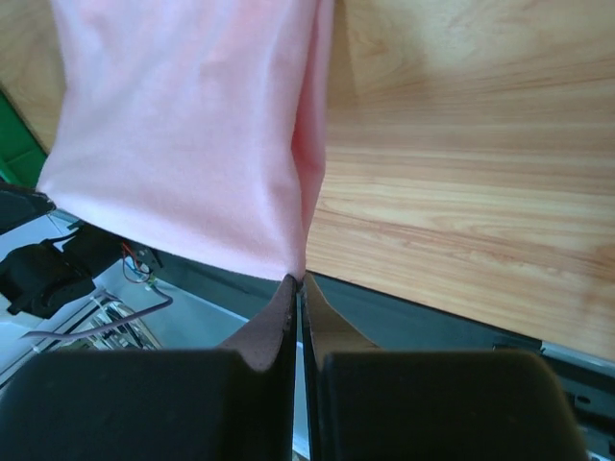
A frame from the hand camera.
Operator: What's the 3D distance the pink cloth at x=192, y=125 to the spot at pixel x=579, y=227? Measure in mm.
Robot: 198 millimeters.
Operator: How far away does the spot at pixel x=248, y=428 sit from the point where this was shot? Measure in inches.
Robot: 1.6 inches.
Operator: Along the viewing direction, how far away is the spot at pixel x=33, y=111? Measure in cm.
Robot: 45.6 centimeters.
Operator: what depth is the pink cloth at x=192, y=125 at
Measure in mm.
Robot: 206 millimeters.
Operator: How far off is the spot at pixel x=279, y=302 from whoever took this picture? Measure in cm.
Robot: 10.8 centimeters.
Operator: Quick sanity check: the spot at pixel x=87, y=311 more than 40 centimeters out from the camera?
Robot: Yep.
